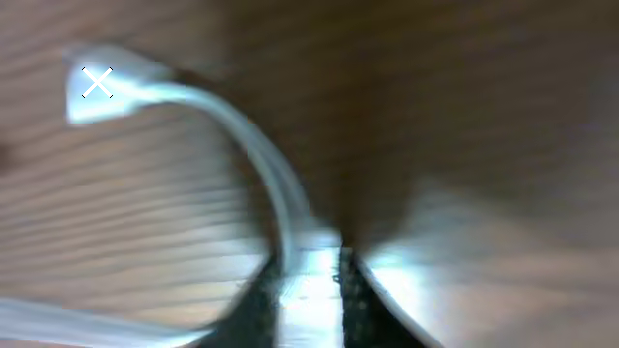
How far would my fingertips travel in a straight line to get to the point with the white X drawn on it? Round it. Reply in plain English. It measures 8 centimetres.
